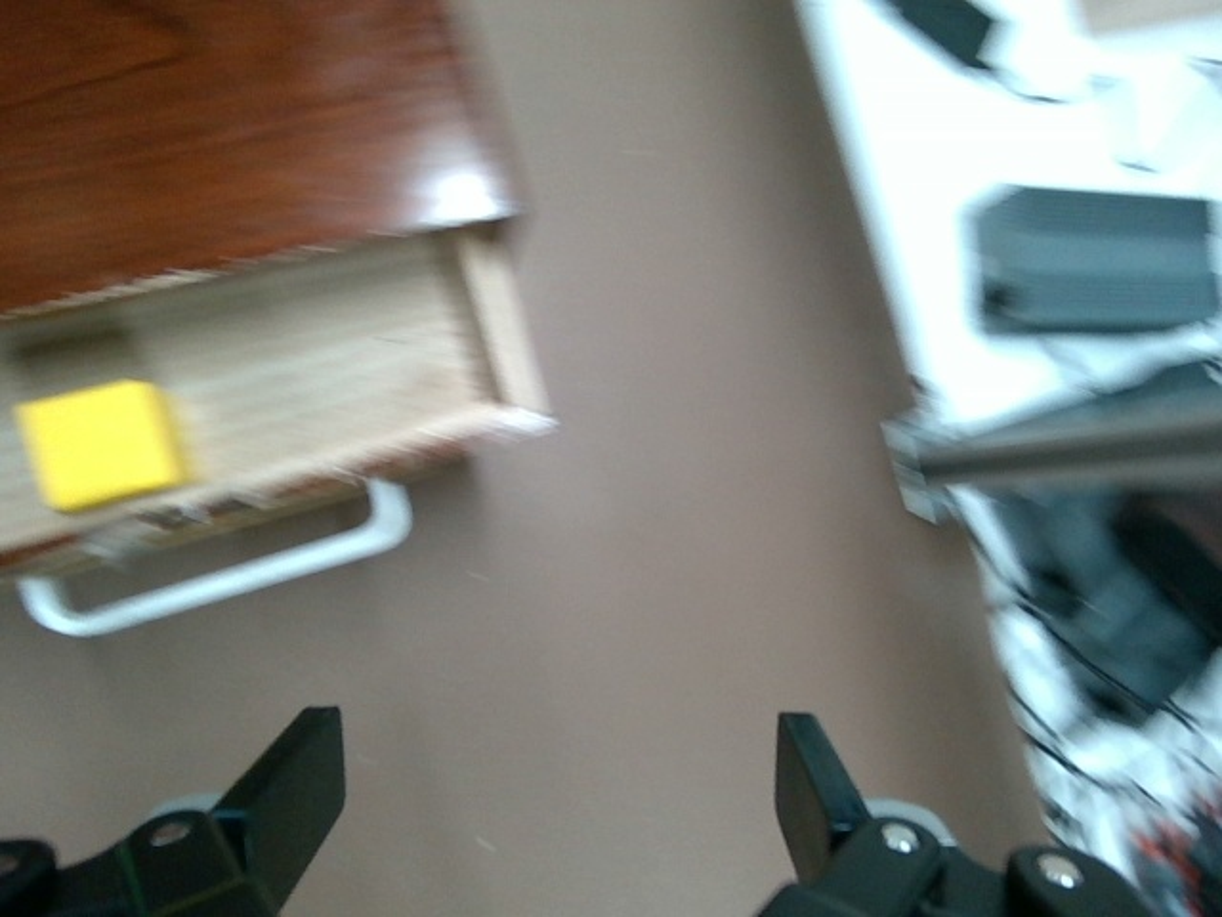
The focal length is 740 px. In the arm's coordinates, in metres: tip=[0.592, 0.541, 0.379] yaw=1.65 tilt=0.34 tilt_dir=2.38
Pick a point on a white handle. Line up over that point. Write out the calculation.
White handle: at (388, 524)
Going straight down, the gripper lands at: (459, 603)
Offset right in the picture ~ -0.046 m
Offset up in the picture ~ 0.054 m
Picture right, in the arm's axes = (cos(yaw), sin(yaw)) = (cos(1.65), sin(1.65)) = (-0.079, 0.997)
Picture up, in the arm's axes = (-sin(yaw), cos(yaw)) = (-0.997, -0.079)
Move = offset right * picture right + offset up * picture up = -0.046 * (-0.079, 0.997) + 0.054 * (-0.997, -0.079) = (-0.050, -0.050) m
Target = tip + move = (0.592, 0.541) + (-0.050, -0.050) = (0.542, 0.491) m
Distance to move = sqrt((-0.050)**2 + (-0.050)**2) = 0.071 m
Lined up already (within 0.02 m)? 0.071 >= 0.02, so no
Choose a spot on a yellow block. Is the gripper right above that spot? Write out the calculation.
Yellow block: at (100, 444)
Going straight down, the gripper lands at: (459, 603)
Offset right in the picture ~ -0.175 m
Offset up in the picture ~ 0.090 m
Picture right, in the arm's axes = (cos(yaw), sin(yaw)) = (cos(1.65), sin(1.65)) = (-0.079, 0.997)
Picture up, in the arm's axes = (-sin(yaw), cos(yaw)) = (-0.997, -0.079)
Move = offset right * picture right + offset up * picture up = -0.175 * (-0.079, 0.997) + 0.090 * (-0.997, -0.079) = (-0.076, -0.182) m
Target = tip + move = (0.592, 0.541) + (-0.076, -0.182) = (0.516, 0.359) m
Distance to move = sqrt((-0.076)**2 + (-0.182)**2) = 0.197 m
Lined up (within 0.02 m)? 0.197 >= 0.02, so no
